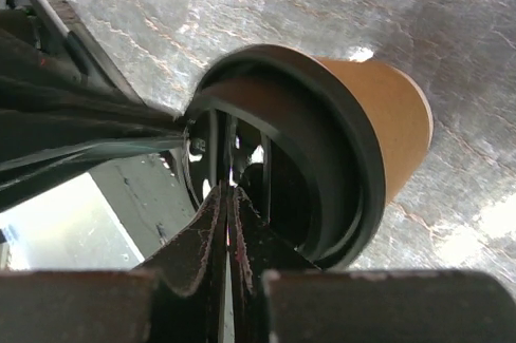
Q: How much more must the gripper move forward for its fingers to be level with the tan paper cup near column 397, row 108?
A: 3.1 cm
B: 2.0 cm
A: A
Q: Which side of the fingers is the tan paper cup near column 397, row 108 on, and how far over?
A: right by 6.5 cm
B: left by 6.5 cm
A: A
